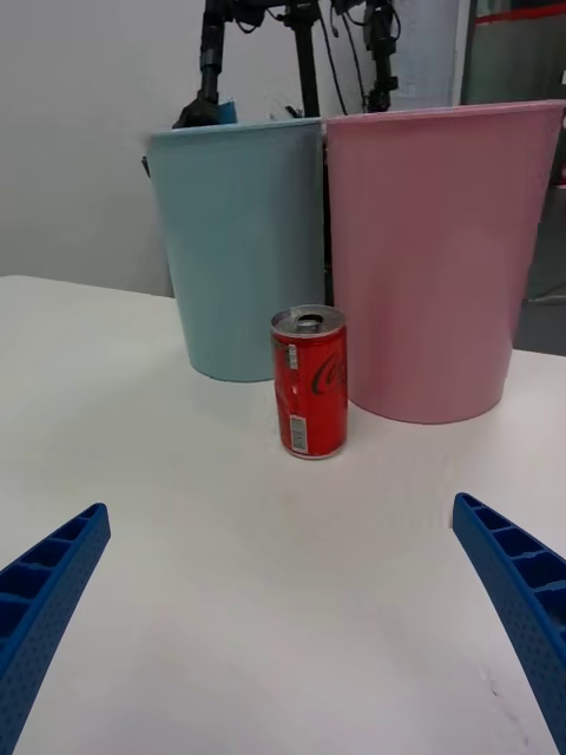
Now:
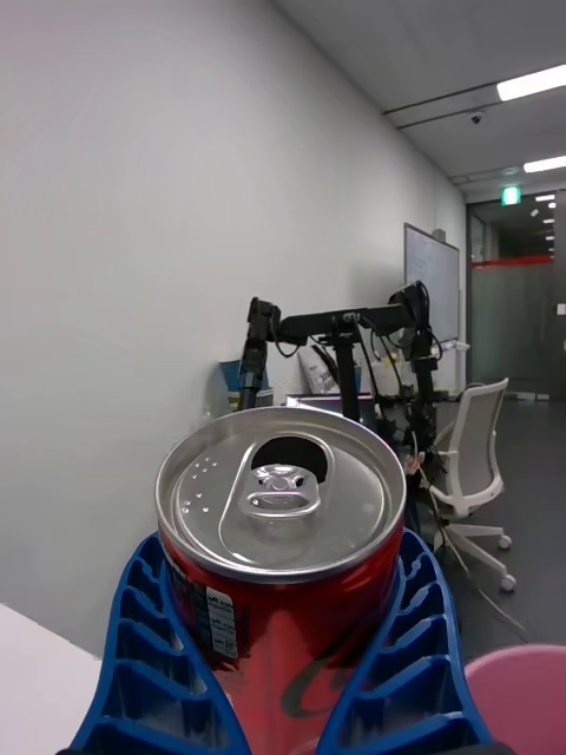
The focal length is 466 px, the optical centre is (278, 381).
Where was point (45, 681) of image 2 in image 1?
[64, 294]
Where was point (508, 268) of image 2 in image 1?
[518, 23]
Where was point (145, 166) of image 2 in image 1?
out of view
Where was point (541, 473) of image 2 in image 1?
hidden
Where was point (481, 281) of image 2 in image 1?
[484, 43]
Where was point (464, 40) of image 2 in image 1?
out of view
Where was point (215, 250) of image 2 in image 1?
out of view
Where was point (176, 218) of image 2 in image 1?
out of view
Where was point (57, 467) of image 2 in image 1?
[38, 209]
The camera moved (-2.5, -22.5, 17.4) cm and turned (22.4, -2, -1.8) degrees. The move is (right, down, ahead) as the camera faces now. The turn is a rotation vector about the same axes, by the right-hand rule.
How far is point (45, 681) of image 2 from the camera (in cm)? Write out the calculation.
In image 1: (64, 294)
Lens distortion: too large to triangulate
Estimated depth ~ 55.8 cm
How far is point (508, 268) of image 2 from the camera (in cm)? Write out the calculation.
In image 1: (518, 23)
Lens distortion: too large to triangulate
Estimated depth ~ 635.8 cm
